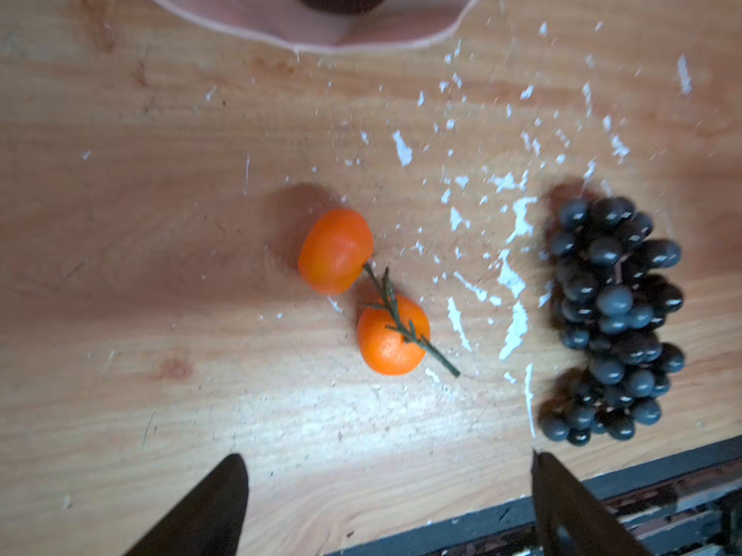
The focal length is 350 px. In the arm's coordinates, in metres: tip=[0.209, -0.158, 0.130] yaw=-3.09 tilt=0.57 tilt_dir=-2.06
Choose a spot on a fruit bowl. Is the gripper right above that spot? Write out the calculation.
Fruit bowl: pixel (418, 8)
Where the gripper would land: (324, 368)
Offset right in the picture: about 0.040 m
Offset up in the picture: about 0.175 m
Picture right, in the arm's axes = (cos(yaw), sin(yaw)) = (cos(-3.09), sin(-3.09)) = (-0.999, -0.052)
Picture up, in the arm's axes = (-sin(yaw), cos(yaw)) = (0.052, -0.999)
Move = offset right * picture right + offset up * picture up = 0.040 * (-0.999, -0.052) + 0.175 * (0.052, -0.999) = (-0.031, -0.177) m
New position = tip + move = (0.209, -0.158) + (-0.031, -0.177) = (0.178, -0.335) m
Distance to move = sqrt((-0.031)^2 + (-0.177)^2) = 0.180 m
Lined up (within 0.02 m)? 0.180 >= 0.02, so no
